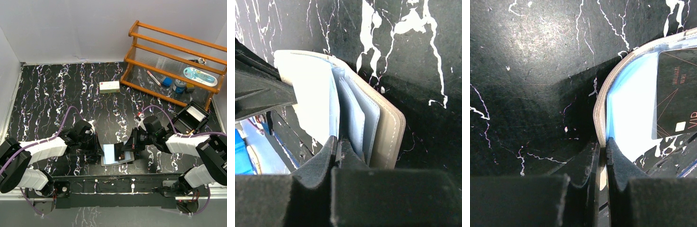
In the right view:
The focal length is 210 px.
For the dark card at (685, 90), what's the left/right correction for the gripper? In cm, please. 6.4 to the right
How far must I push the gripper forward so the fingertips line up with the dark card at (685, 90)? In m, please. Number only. 0.034
